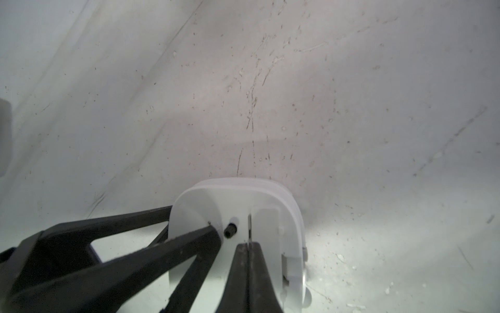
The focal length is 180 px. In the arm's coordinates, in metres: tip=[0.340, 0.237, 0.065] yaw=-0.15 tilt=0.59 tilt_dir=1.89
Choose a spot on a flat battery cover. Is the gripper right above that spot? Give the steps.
Flat battery cover: pixel (266, 225)
Spot straight below the gripper: (265, 224)
Error right in the image ~ 0.008 m
Error up in the image ~ 0.012 m
Image right, in the arm's axes = (cos(yaw), sin(yaw)) = (cos(-0.15), sin(-0.15)) = (0.989, -0.149)
Image up, in the arm's axes = (-sin(yaw), cos(yaw)) = (0.149, 0.989)
Move = error right * image right + error up * image up = 0.008 * (0.989, -0.149) + 0.012 * (0.149, 0.989) = (0.010, 0.011) m
Goal = tip + move = (0.340, 0.237) + (0.010, 0.011) = (0.350, 0.248) m
Length of the move = sqrt(0.010**2 + 0.011**2) = 0.015 m
Lined up (within 0.02 m)? 0.015 < 0.02, so yes
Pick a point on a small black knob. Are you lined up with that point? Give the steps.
Small black knob: pixel (230, 230)
Spot straight below the gripper: (265, 224)
Error right in the image ~ -0.012 m
Error up in the image ~ 0.008 m (measured parallel to the ground, though from here the point appears below the landing spot)
Image right, in the arm's axes = (cos(yaw), sin(yaw)) = (cos(-0.15), sin(-0.15)) = (0.989, -0.149)
Image up, in the arm's axes = (-sin(yaw), cos(yaw)) = (0.149, 0.989)
Move = error right * image right + error up * image up = -0.012 * (0.989, -0.149) + 0.008 * (0.149, 0.989) = (-0.011, 0.010) m
Goal = tip + move = (0.340, 0.237) + (-0.011, 0.010) = (0.329, 0.247) m
Length of the move = sqrt((-0.011)**2 + 0.010**2) = 0.015 m
Lined up (within 0.02 m)? 0.015 < 0.02, so yes
